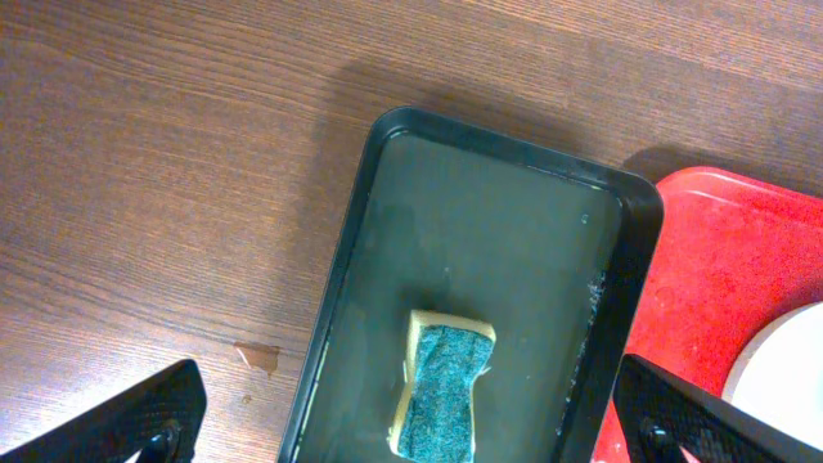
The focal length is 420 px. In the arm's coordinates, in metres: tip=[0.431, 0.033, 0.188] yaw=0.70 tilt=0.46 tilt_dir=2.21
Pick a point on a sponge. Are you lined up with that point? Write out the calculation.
Sponge: pixel (450, 346)
Spot straight below the gripper: (402, 281)
Gap right in the image ≈ 0.032 m
Gap up in the image ≈ -0.038 m
Image right, in the arm's axes = (cos(yaw), sin(yaw)) = (cos(0.70), sin(0.70)) = (0.765, 0.644)
Image up, in the arm's axes = (-sin(yaw), cos(yaw)) = (-0.644, 0.765)
Move = gap right · image right + gap up · image up = 0.032 · (0.765, 0.644) + (-0.038) · (-0.644, 0.765) = (0.049, -0.008) m
New position = tip + move = (0.431, 0.033) + (0.049, -0.008) = (0.480, 0.025) m
Distance to move = √(0.049² + (-0.008)²) = 0.050 m
Lined up (within 0.02 m)? 0.050 ≥ 0.02, so no
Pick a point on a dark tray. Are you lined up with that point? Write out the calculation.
Dark tray: pixel (498, 233)
Spot straight below the gripper: (402, 281)
Gap right in the image ≈ 0.067 m
Gap up in the image ≈ 0.034 m
Image right, in the arm's axes = (cos(yaw), sin(yaw)) = (cos(0.70), sin(0.70)) = (0.765, 0.644)
Image up, in the arm's axes = (-sin(yaw), cos(yaw)) = (-0.644, 0.765)
Move = gap right · image right + gap up · image up = 0.067 · (0.765, 0.644) + 0.034 · (-0.644, 0.765) = (0.029, 0.069) m
New position = tip + move = (0.431, 0.033) + (0.029, 0.069) = (0.460, 0.102) m
Distance to move = √(0.029² + 0.069²) = 0.075 m
Lined up (within 0.02 m)? 0.075 ≥ 0.02, so no
